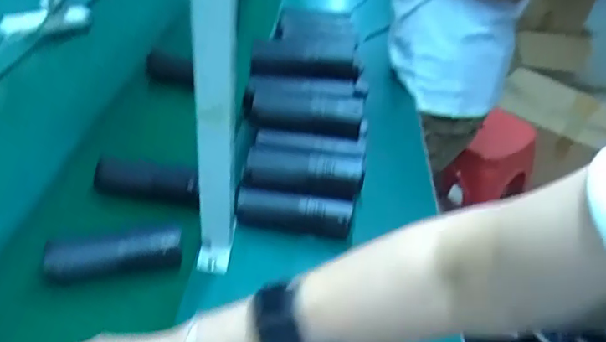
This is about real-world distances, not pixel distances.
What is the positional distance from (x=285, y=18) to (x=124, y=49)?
0.380 meters

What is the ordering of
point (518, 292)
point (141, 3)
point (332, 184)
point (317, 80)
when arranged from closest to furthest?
point (518, 292)
point (332, 184)
point (317, 80)
point (141, 3)

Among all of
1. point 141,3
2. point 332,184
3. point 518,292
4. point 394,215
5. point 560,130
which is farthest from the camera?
point 560,130

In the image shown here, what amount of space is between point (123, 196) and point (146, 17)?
0.434 metres

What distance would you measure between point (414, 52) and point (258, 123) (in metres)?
0.524

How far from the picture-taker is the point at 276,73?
85.8 cm

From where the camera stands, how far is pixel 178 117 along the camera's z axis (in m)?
0.802

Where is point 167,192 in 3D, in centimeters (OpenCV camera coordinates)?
(-20.5, 3.2, 78.2)

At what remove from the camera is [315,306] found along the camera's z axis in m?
0.352

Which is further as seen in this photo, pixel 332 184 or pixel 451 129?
pixel 451 129

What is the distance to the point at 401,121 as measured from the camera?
1.113 metres

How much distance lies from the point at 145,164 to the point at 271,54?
10.46 inches

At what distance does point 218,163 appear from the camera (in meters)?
0.648

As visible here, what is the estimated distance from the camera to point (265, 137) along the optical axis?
2.483ft

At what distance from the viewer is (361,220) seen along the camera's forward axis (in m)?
1.129

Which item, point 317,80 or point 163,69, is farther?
point 163,69

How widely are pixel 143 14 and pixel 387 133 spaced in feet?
1.813

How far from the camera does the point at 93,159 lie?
0.776m

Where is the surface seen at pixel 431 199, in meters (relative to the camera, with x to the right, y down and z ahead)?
(0.291, 0.065, 1.169)

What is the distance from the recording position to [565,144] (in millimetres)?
1865

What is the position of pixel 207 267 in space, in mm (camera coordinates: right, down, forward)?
(-127, 128, 685)

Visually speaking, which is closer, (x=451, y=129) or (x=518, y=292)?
(x=518, y=292)

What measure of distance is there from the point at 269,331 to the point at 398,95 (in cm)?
87.9
